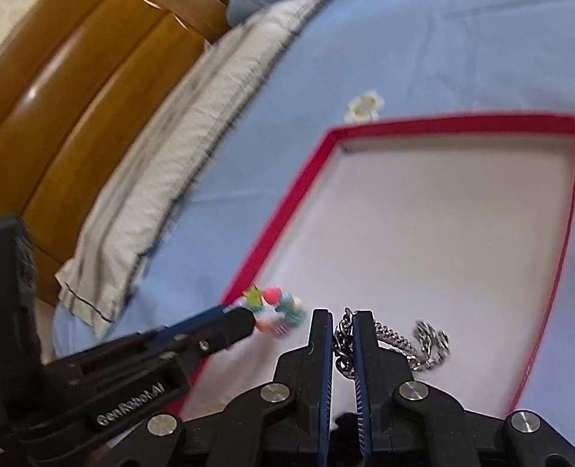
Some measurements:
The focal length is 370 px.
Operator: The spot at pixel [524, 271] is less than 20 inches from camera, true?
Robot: yes
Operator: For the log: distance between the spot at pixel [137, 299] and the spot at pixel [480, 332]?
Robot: 16.6 inches
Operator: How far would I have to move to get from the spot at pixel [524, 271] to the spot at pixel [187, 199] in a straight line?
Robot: 18.2 inches
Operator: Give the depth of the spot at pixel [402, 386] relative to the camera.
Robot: 2.9 inches
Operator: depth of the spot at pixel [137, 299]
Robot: 18.0 inches
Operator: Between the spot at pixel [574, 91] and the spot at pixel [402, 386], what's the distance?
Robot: 9.5 inches
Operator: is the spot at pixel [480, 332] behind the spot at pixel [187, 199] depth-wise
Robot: no
